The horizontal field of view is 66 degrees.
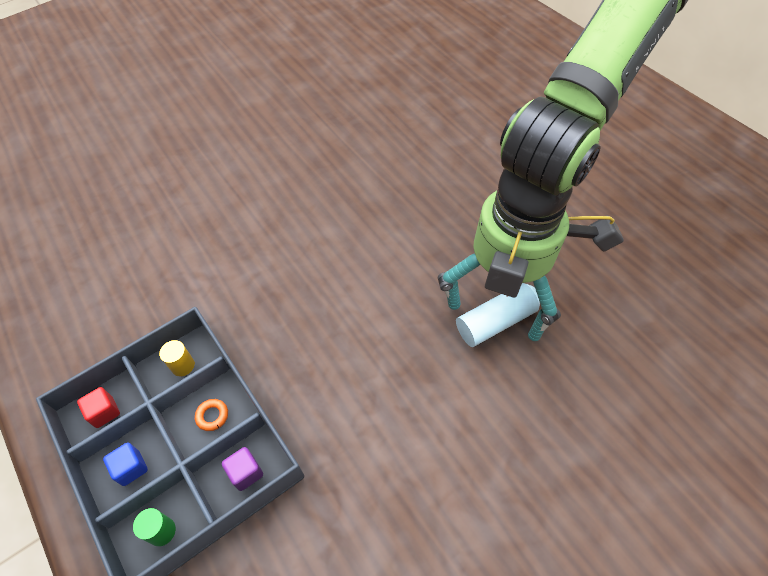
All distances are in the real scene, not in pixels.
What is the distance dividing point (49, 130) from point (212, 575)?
698 mm

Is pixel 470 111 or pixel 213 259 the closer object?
pixel 213 259

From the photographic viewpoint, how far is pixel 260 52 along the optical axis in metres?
0.96

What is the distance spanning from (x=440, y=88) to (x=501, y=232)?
431 mm

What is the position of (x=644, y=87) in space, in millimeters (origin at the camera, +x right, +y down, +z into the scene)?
(385, -296, 868)

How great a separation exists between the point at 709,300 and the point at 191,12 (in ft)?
3.09

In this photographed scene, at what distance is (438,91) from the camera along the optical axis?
886mm

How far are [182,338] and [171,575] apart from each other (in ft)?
0.80

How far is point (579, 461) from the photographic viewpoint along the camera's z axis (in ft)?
1.87

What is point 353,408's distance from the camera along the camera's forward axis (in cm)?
61.3

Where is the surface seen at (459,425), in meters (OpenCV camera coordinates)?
(0.077, 0.140, 0.597)

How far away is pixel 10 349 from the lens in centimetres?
67.3

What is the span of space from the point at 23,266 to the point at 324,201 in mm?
386

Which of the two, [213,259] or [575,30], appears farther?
[575,30]

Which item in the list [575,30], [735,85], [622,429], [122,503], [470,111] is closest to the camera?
[122,503]

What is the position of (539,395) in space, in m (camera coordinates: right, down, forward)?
(0.162, 0.112, 0.611)

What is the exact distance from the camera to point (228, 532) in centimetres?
55.1

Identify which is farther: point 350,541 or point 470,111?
point 470,111

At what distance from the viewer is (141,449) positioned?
0.59 metres

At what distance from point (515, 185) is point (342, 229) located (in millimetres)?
292

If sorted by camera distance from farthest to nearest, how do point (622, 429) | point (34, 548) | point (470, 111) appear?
1. point (34, 548)
2. point (470, 111)
3. point (622, 429)

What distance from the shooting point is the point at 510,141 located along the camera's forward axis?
470 mm

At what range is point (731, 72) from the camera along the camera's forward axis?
68.76 inches
